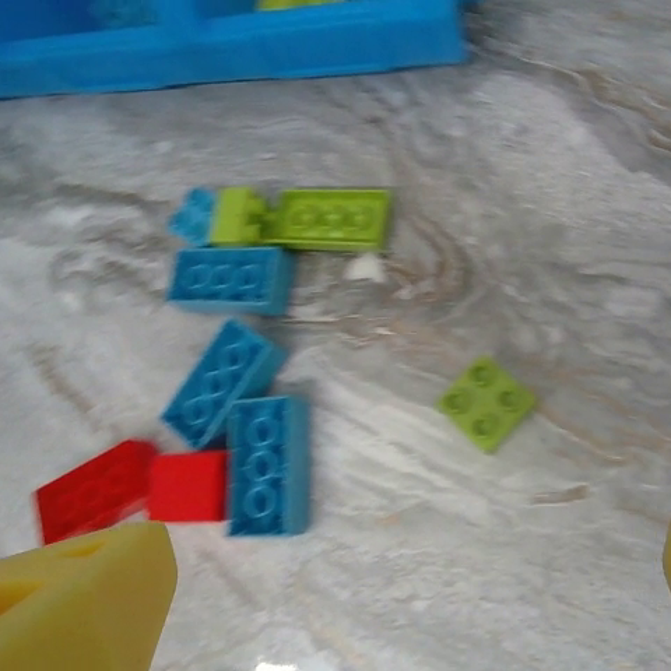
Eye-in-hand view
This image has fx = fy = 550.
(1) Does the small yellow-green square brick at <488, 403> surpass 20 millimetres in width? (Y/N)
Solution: Y
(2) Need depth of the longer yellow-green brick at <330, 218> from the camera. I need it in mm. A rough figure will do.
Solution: Somewhere near 296 millimetres.
